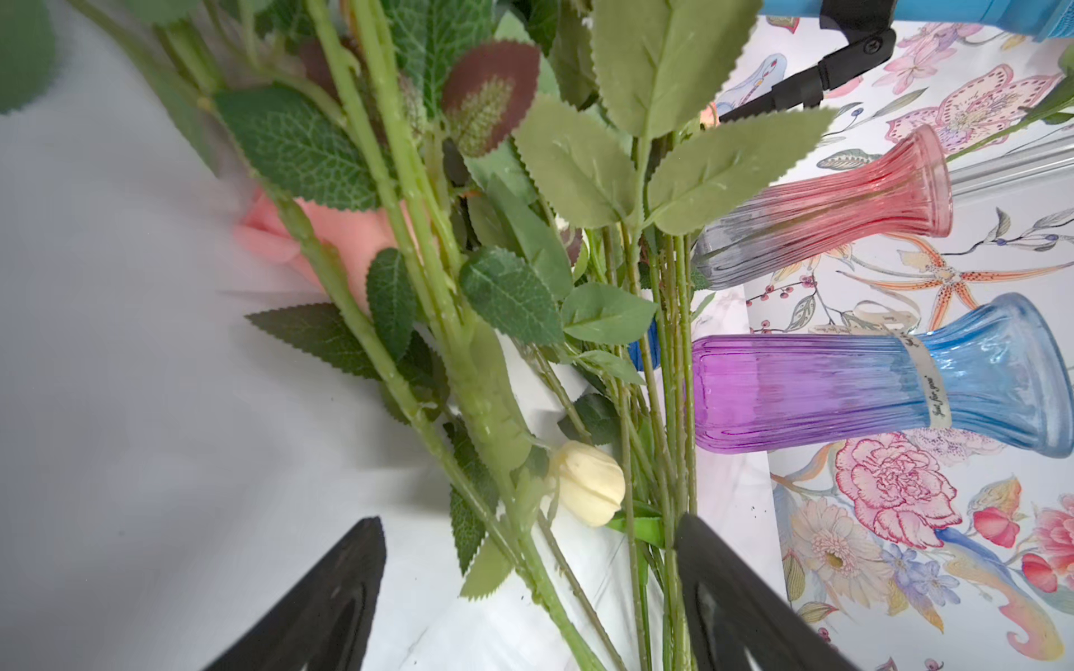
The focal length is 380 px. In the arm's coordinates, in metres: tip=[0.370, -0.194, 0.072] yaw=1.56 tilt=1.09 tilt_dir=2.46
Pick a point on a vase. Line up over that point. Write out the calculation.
Vase: at (889, 197)
Spot straight below the gripper: (466, 527)
Offset right in the picture: about 0.351 m
Offset up in the picture: about 0.225 m
Picture right, in the arm's axes = (cos(yaw), sin(yaw)) = (cos(1.56), sin(1.56)) = (0.011, 1.000)
Picture up, in the arm's axes = (-sin(yaw), cos(yaw)) = (-1.000, 0.011)
Move = offset right * picture right + offset up * picture up = 0.351 * (0.011, 1.000) + 0.225 * (-1.000, 0.011) = (-0.221, 0.353) m
Target = tip + move = (0.370, -0.194) + (-0.221, 0.353) = (0.149, 0.159) m
Length of the move = sqrt((-0.221)^2 + 0.353^2) = 0.416 m
Lined up before moving (within 0.02 m)? 0.416 >= 0.02, so no
